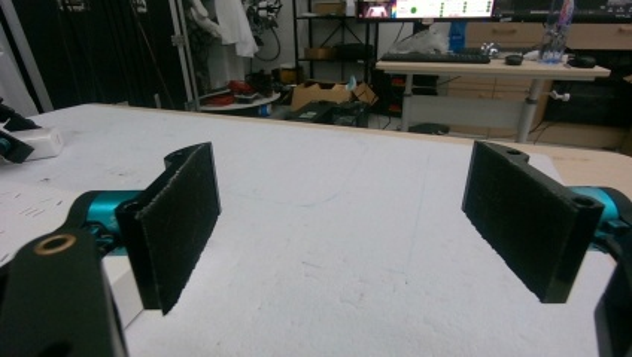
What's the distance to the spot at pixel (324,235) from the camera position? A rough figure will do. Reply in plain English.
Around 24 centimetres.
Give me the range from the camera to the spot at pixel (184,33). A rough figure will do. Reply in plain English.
Roughly 242 centimetres.
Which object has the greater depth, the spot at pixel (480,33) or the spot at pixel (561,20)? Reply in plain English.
The spot at pixel (480,33) is more distant.
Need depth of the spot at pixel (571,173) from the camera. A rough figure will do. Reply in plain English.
Estimated at 34 centimetres.
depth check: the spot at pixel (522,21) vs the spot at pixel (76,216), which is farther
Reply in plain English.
I think the spot at pixel (522,21).
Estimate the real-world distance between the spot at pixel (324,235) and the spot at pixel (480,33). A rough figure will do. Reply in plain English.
Roughly 243 centimetres in a straight line.
